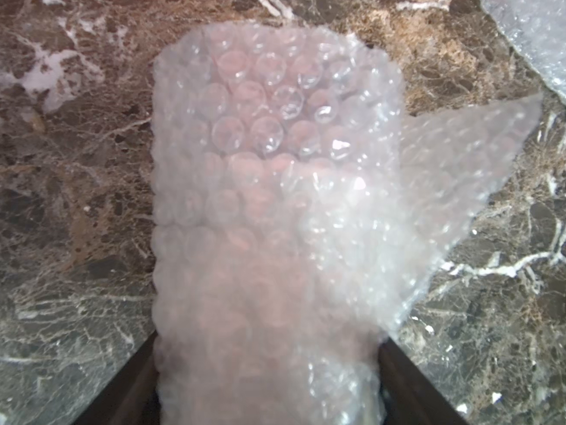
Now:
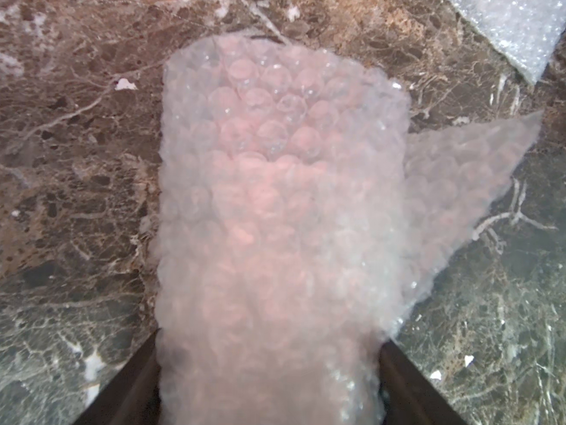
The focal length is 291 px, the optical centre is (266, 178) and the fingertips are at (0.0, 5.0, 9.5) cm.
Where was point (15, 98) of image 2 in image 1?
[95, 102]
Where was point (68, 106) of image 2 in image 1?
[140, 113]
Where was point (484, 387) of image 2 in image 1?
out of view
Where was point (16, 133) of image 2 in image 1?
[93, 135]
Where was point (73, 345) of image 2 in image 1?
[126, 336]
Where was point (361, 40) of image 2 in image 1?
[413, 69]
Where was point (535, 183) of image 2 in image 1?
out of view
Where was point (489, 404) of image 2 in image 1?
out of view
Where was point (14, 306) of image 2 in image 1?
[78, 294]
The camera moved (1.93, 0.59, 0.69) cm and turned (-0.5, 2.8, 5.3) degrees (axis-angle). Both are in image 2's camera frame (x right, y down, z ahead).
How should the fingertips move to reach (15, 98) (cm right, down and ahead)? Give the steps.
In image 1: (95, 102)
Lens distortion: small
Without the rotation = (95, 102) rotated by (0.5, -2.8, -5.3) degrees = (68, 114)
Shift in x = 68 - 15 = 53 px
Pixels from centre = 68 - 266 = -198 px
Depth = (focal length * move right - pixels from centre * move ahead) / shift = (291 * 1.93 - (-198) * 0.69) / 53 = (561.63 - (-136.62)) / 53 = 698.25 / 53 = 13.2 cm
Right of the camera ~ -11.4 cm
Down from the camera ~ -3.4 cm
From the fingertips = (right, down, depth) - fingertips = (-11.4, -3.4, 13.2) - (0.0, 5.0, 9.5) = (-11.4, -8.4, 3.7) cm
Between the fingers? no
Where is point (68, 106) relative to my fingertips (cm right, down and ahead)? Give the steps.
In image 1: (140, 113)
Lens distortion: small
Without the rotation = (140, 113) rotated by (0.5, -2.8, -5.3) degrees = (117, 122)
Shift in x = 117 - 68 = 49 px
Pixels from centre = 117 - 266 = -149 px
Depth = (focal length * move right - pixels from centre * move ahead) / shift = (291 * 1.93 - (-149) * 0.69) / 49 = (561.63 - (-102.81)) / 49 = 664.44 / 49 = 13.6 cm
Right of the camera ~ -9.2 cm
Down from the camera ~ -3.1 cm
From the fingertips = (right, down, depth) - fingertips = (-9.2, -3.1, 13.6) - (0.0, 5.0, 9.5) = (-9.2, -8.1, 4.1) cm
Between the fingers? no
